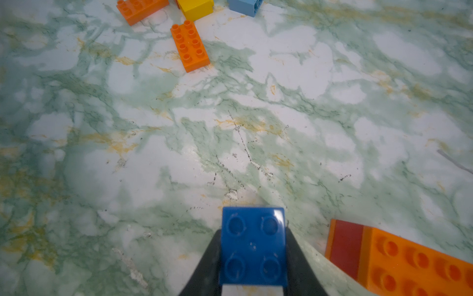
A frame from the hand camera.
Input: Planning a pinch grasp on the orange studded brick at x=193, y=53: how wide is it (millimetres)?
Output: 31 millimetres.
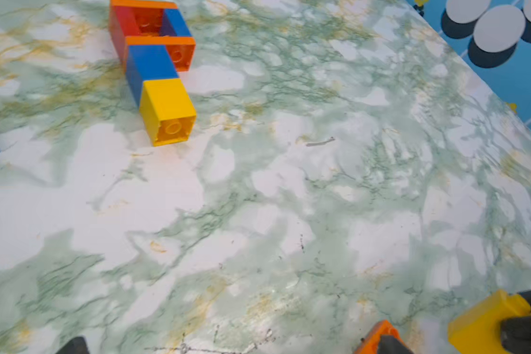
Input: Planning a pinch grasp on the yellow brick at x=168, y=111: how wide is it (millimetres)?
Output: 42 millimetres.
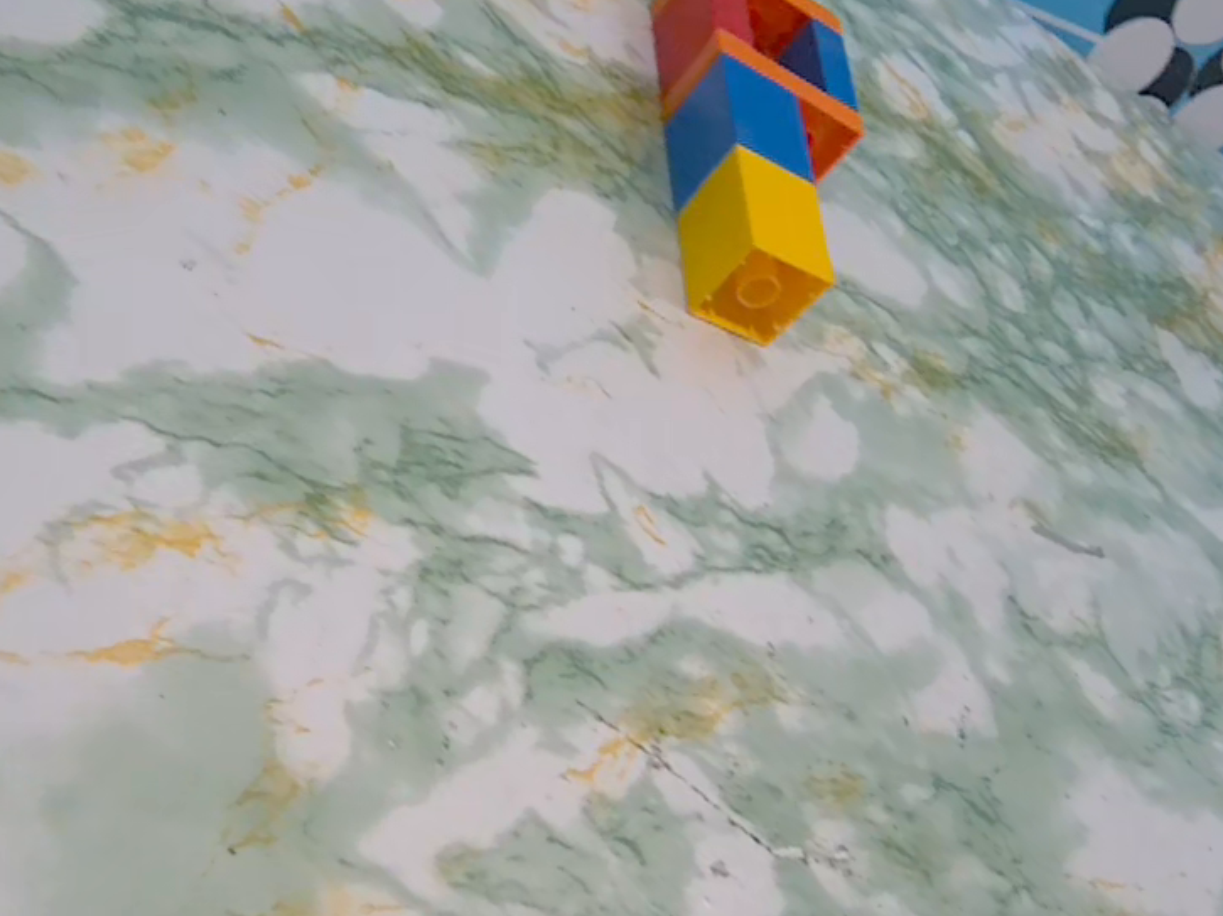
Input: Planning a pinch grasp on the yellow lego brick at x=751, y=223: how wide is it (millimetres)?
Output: 48 millimetres.
